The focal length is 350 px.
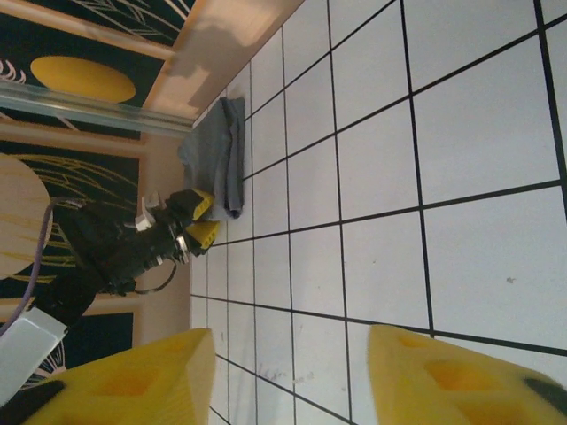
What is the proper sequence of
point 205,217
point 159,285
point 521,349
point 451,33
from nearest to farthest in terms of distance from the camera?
point 521,349 → point 451,33 → point 205,217 → point 159,285

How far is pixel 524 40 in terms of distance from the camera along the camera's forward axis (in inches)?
9.01

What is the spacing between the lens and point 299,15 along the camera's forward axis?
460 millimetres

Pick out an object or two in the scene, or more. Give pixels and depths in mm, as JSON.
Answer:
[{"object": "folded shirt", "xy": [222, 155], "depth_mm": 580}]

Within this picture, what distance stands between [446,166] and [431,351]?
230mm

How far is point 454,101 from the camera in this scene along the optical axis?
26.8 cm

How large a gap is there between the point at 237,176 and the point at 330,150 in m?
0.220

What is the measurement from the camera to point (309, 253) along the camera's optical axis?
41.6cm

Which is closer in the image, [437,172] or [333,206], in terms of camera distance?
[437,172]

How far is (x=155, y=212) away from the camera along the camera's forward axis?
0.545 meters

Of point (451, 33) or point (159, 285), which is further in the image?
point (159, 285)

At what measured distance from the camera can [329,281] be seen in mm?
383

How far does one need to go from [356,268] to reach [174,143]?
0.655 metres

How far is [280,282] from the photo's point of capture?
466 millimetres

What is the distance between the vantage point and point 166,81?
0.688 meters

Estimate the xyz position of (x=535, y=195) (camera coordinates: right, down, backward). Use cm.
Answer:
(15.9, -1.3, -21.8)

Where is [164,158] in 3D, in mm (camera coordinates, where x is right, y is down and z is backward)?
(-287, -141, -843)

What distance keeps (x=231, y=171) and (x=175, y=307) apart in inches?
15.59
